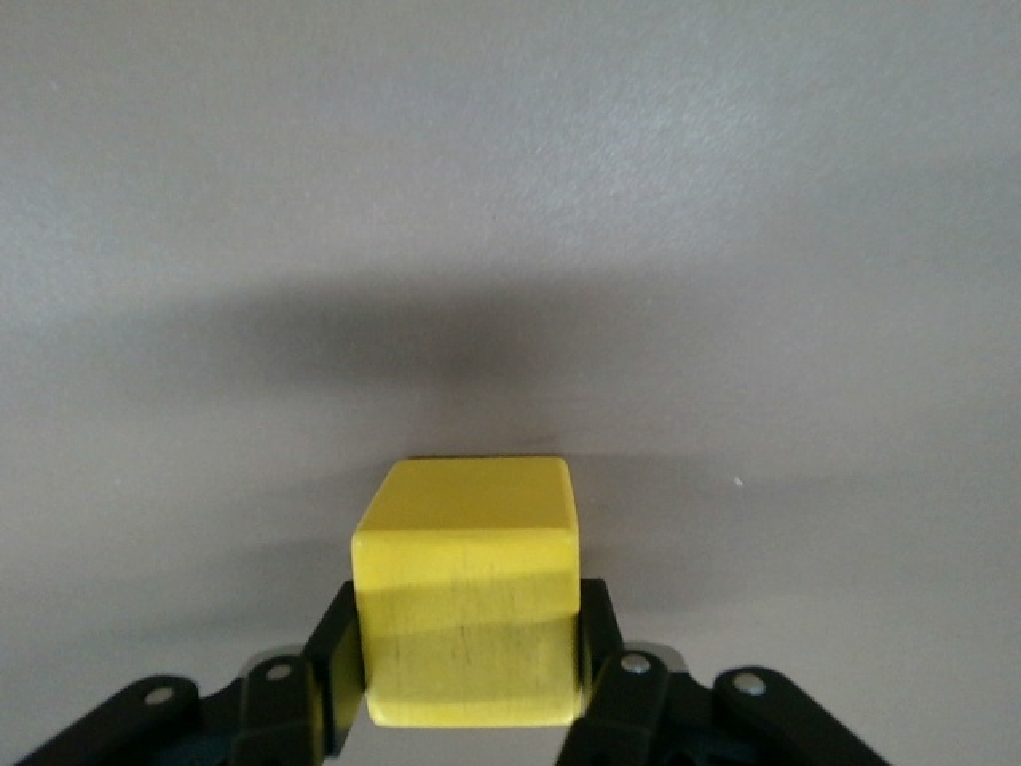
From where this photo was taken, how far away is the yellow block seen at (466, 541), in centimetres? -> 13.2 centimetres
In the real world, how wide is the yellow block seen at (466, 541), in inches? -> 1.9 inches
